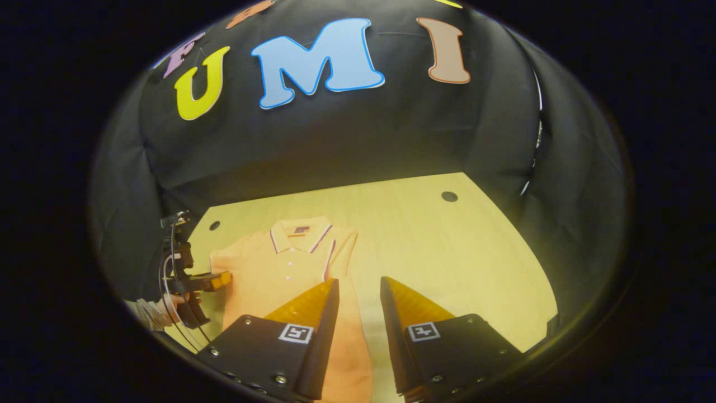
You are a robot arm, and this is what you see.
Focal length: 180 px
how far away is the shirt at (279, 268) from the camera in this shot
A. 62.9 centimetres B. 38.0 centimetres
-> B
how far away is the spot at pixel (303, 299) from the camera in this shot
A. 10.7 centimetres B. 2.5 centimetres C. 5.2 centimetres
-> A
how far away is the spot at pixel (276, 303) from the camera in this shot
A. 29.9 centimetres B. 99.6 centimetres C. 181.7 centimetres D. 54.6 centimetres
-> A
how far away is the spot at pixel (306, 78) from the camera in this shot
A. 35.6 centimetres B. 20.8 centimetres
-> A
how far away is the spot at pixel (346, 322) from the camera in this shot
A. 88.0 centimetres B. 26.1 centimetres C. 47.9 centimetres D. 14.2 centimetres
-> B
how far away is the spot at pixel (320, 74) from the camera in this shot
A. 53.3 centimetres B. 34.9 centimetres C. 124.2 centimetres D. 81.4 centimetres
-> B
